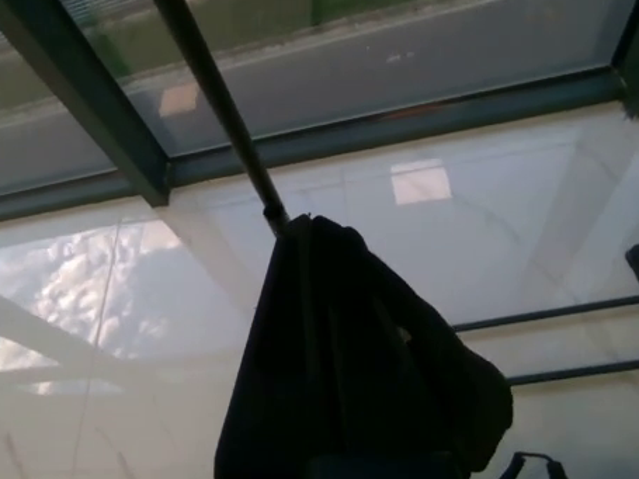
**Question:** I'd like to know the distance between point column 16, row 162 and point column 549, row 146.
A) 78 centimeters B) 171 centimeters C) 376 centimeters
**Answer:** B) 171 centimeters

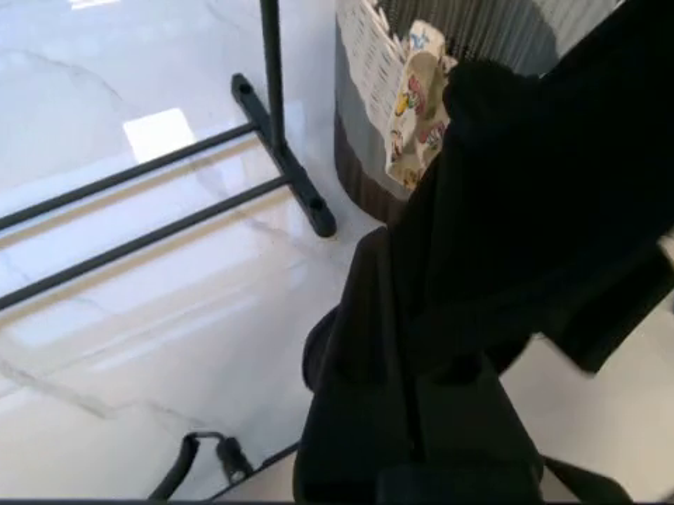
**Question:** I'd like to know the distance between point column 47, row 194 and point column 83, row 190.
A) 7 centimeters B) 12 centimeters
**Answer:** A) 7 centimeters

